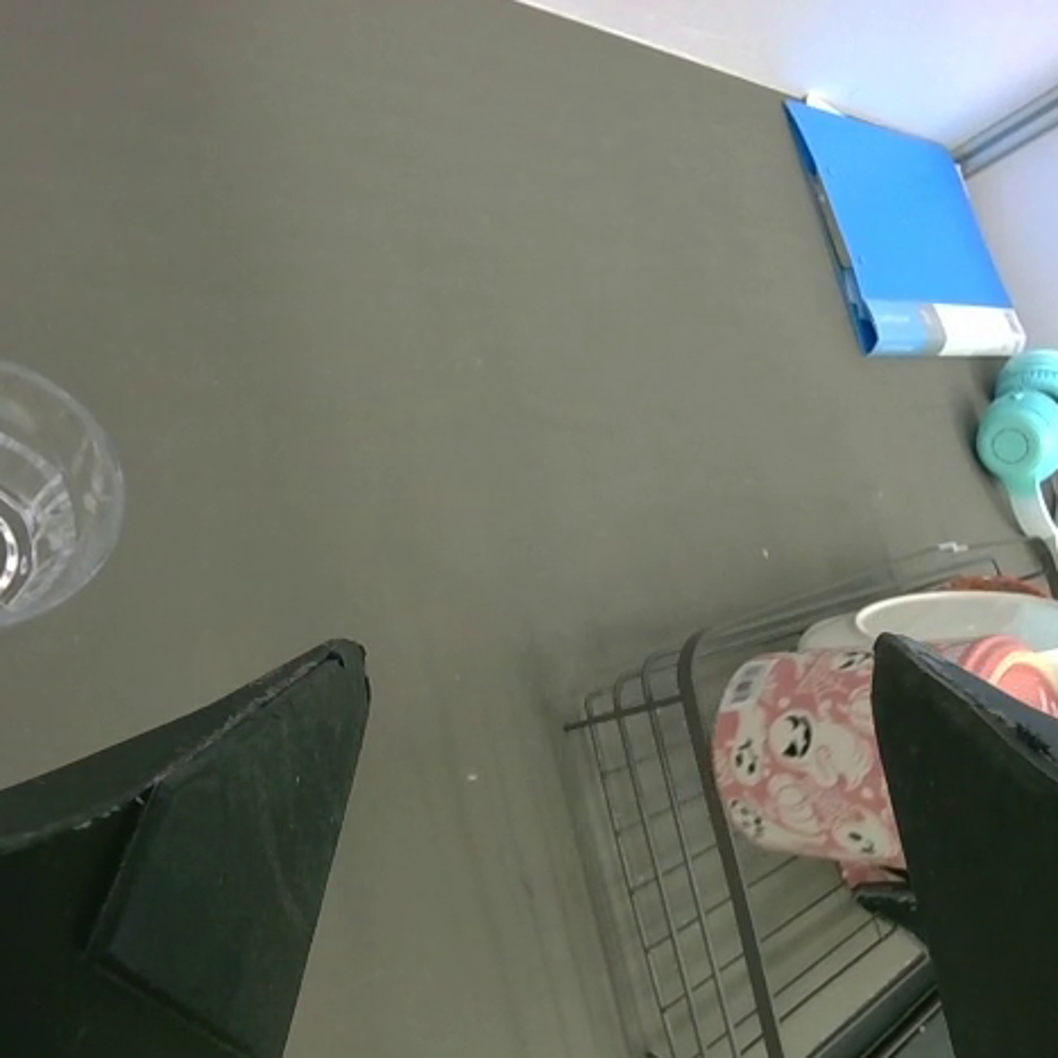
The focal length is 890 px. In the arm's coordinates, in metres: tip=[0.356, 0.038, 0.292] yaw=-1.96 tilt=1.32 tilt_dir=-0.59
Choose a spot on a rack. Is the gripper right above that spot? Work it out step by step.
Rack: pixel (757, 975)
Where the gripper would land: (204, 794)
Gap right in the image ≈ 0.212 m
Gap up in the image ≈ -0.068 m
Image right, in the arm's axes = (cos(yaw), sin(yaw)) = (cos(-1.96), sin(-1.96)) = (-0.379, -0.925)
Image up, in the arm's axes = (-sin(yaw), cos(yaw)) = (0.925, -0.379)
Move = gap right × image right + gap up × image up = 0.212 × (-0.379, -0.925) + (-0.068) × (0.925, -0.379) = (-0.143, -0.170) m
New position = tip + move = (0.356, 0.038) + (-0.143, -0.170) = (0.213, -0.132) m
Length of the move = √((-0.143)² + (-0.170)²) = 0.222 m
Lined up (within 0.02 m)? 0.222 ≥ 0.02, so no
